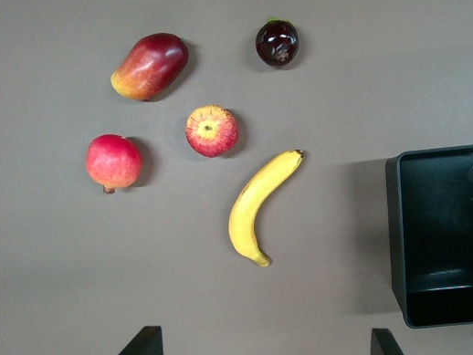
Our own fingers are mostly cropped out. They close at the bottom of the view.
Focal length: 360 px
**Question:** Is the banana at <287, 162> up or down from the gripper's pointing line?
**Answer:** up

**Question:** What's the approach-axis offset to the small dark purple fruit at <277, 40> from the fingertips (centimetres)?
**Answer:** 33.9

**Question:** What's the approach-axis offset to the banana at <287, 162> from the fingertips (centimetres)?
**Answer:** 36.8

